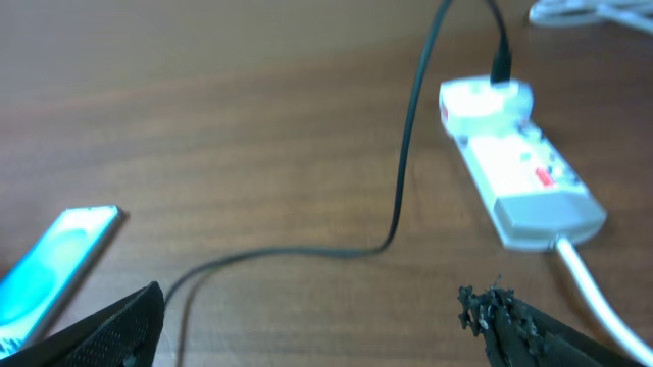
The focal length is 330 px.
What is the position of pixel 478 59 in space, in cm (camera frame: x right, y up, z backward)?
(20.7, 16.5, -43.9)

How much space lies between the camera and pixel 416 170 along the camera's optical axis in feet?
0.988

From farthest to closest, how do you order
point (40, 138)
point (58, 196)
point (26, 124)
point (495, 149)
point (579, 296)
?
point (26, 124) > point (40, 138) > point (58, 196) > point (495, 149) > point (579, 296)

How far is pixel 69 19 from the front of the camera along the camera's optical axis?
510 millimetres

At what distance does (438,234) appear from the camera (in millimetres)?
246

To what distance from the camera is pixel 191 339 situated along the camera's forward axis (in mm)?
217

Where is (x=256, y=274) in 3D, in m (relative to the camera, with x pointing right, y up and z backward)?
(-0.050, -0.069, -0.247)

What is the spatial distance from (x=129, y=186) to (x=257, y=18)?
0.322m

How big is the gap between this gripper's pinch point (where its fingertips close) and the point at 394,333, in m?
0.126

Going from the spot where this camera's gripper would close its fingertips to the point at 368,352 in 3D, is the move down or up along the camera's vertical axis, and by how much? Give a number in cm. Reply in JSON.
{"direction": "down", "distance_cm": 6.5}

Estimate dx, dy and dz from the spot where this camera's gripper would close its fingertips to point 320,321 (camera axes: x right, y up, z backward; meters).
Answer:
(-0.001, -0.054, -0.117)

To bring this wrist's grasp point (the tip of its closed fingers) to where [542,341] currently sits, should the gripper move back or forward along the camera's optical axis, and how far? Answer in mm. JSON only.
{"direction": "back", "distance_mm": 25}

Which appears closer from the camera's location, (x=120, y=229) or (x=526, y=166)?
(x=526, y=166)

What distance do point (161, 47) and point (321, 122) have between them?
341 mm

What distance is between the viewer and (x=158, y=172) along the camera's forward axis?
367 millimetres

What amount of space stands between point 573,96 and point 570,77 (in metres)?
0.042

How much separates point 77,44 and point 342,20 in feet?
1.422

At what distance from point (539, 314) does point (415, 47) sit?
49.8cm

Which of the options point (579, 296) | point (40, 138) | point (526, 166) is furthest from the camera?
point (40, 138)

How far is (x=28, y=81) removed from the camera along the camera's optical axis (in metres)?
0.576

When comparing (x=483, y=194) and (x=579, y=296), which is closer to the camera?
(x=579, y=296)

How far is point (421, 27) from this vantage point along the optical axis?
52.6cm

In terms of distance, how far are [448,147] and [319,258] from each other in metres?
0.167

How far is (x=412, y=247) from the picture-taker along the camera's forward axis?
242 mm

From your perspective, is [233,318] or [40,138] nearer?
[233,318]

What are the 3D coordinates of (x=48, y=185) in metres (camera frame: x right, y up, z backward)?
(-0.325, -0.003, -0.387)

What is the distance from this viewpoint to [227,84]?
1.700 feet
